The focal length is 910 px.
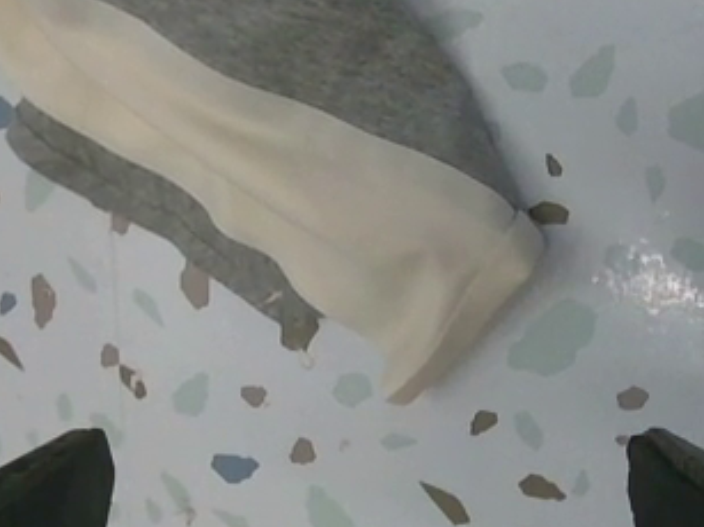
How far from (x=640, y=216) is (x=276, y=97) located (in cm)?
9.7

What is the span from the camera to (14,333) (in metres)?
0.341

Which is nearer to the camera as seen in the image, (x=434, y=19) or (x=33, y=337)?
(x=434, y=19)

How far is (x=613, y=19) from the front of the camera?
21.6cm

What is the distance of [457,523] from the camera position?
0.887ft

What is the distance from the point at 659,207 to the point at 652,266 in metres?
0.015

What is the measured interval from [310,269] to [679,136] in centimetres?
10.7

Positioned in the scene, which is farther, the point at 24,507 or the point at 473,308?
the point at 473,308

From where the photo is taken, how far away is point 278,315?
27.9cm

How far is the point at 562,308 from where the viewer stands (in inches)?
9.39

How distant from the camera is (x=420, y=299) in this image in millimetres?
234

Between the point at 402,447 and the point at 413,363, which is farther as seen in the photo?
the point at 402,447

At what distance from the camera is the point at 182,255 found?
294 millimetres

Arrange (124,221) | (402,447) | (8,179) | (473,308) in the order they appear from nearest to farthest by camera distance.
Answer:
1. (473,308)
2. (402,447)
3. (124,221)
4. (8,179)

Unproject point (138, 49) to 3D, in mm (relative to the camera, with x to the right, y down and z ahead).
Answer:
(-56, -56, 242)

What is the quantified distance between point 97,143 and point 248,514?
13.3 cm

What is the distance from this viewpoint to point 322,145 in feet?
0.781

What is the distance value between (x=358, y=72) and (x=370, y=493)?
0.131 metres

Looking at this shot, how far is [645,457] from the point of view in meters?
0.140

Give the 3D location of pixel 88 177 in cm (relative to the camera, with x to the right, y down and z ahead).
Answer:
(-8.3, -2.7, 29.0)

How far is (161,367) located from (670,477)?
0.704ft

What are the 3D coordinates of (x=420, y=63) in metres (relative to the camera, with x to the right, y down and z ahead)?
(0.017, -0.050, 0.231)

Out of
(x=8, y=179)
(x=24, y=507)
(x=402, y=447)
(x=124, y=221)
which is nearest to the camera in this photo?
(x=24, y=507)
